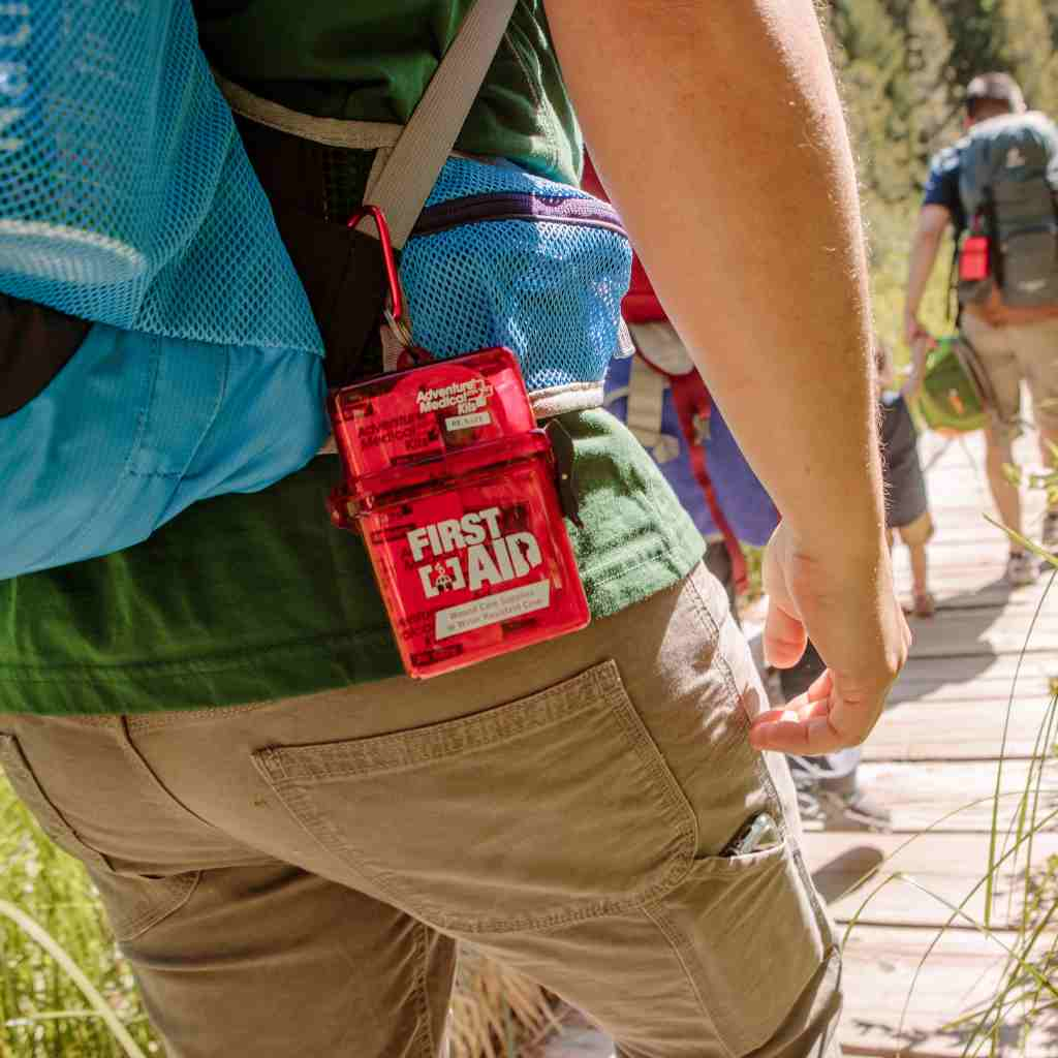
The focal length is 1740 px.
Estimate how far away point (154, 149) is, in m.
0.80
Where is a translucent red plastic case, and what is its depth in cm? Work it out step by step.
Position in the image: (457, 510)
Endpoints: (415, 367), (501, 653)
Apparent size = sqrt((501 - 415)**2 + (653 - 367)**2) = 299 px
Actual size ~ 14.5 cm
Depth = focal length * actual size / apparent size = 1740 * 14.5 / 299 = 84.4 cm
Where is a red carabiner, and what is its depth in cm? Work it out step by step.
Position in the image: (386, 258)
Endpoints: (368, 206), (405, 329)
Apparent size = sqrt((405 - 368)**2 + (329 - 206)**2) = 128 px
Actual size ~ 6.3 cm
Depth = focal length * actual size / apparent size = 1740 * 6.3 / 128 = 85.6 cm
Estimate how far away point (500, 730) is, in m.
0.86
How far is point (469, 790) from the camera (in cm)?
86.6
